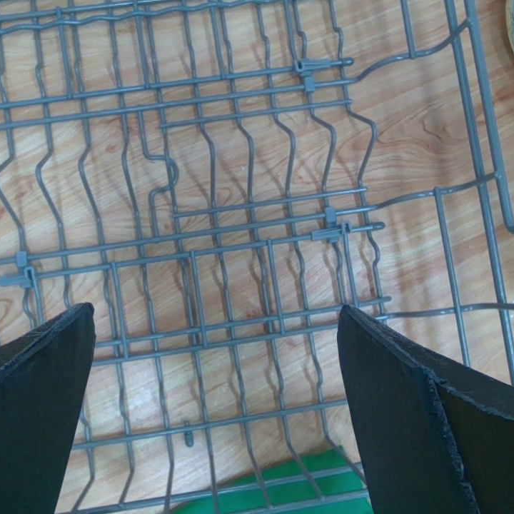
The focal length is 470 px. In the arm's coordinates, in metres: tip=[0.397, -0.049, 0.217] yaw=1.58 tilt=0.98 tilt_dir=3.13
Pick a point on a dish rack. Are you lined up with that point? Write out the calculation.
Dish rack: pixel (121, 154)
Where the gripper would land if it went straight down: (209, 315)
Offset right in the image: about -0.062 m
Offset up in the image: about 0.112 m
Image right, in the arm's axes = (cos(yaw), sin(yaw)) = (cos(1.58), sin(1.58)) = (-0.009, 1.000)
Image up, in the arm's axes = (-sin(yaw), cos(yaw)) = (-1.000, -0.009)
Move = offset right * image right + offset up * image up = -0.062 * (-0.009, 1.000) + 0.112 * (-1.000, -0.009) = (-0.111, -0.063) m
Goal = tip + move = (0.397, -0.049) + (-0.111, -0.063) = (0.286, -0.112) m
Distance to move = sqrt((-0.111)^2 + (-0.063)^2) = 0.128 m
Lined up (within 0.02 m)? 0.128 >= 0.02, so no
